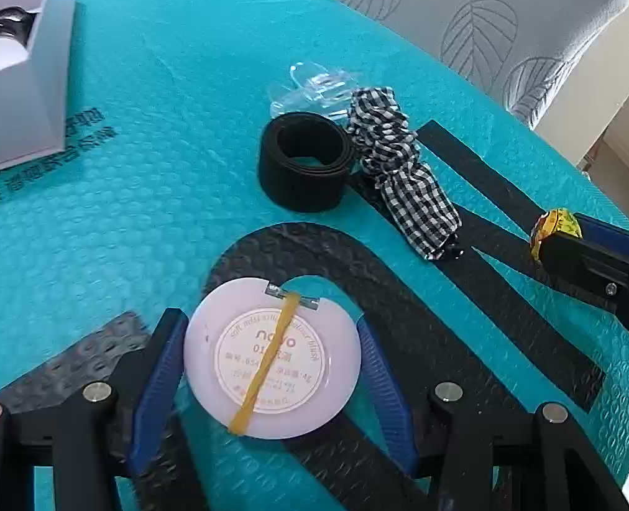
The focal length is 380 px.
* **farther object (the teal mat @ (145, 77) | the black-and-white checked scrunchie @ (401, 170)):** teal mat
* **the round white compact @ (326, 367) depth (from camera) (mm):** 114
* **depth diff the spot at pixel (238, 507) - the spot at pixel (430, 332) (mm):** -47
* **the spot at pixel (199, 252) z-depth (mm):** 149
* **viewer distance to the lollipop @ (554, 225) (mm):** 146
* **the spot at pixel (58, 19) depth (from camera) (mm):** 173
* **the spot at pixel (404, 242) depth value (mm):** 173
